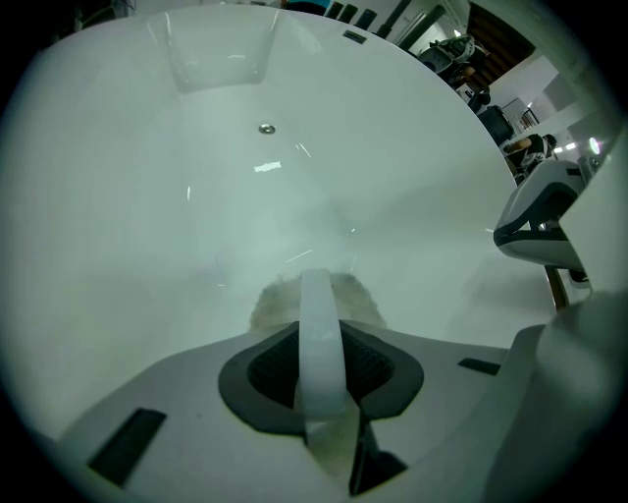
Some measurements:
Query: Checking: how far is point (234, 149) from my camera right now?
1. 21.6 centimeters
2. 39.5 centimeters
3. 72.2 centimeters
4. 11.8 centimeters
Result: 2.
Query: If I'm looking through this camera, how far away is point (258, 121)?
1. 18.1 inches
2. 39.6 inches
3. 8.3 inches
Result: 1.
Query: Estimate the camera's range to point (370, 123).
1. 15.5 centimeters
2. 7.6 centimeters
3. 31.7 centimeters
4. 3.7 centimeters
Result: 3.
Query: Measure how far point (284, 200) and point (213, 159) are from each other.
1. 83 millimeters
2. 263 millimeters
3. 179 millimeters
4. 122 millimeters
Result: 2.
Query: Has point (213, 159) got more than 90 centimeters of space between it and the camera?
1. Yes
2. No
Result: 2.
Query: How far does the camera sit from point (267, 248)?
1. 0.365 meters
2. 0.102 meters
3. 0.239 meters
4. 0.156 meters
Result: 1.
